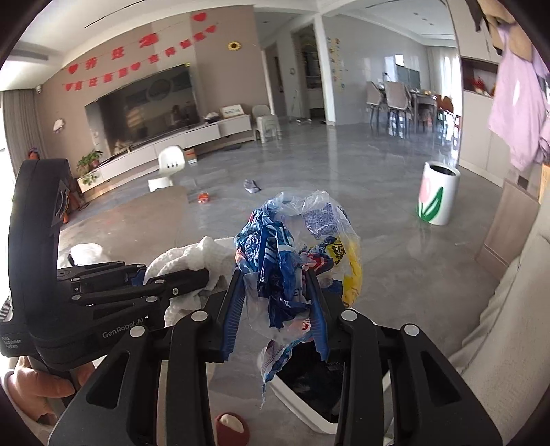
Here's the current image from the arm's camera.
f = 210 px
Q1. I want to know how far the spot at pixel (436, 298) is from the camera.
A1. 0.58m, roughly.

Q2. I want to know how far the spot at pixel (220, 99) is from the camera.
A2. 2.56m, roughly.

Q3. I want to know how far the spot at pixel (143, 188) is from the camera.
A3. 2.16m, roughly.

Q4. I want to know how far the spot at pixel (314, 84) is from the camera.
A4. 3.88m, roughly.

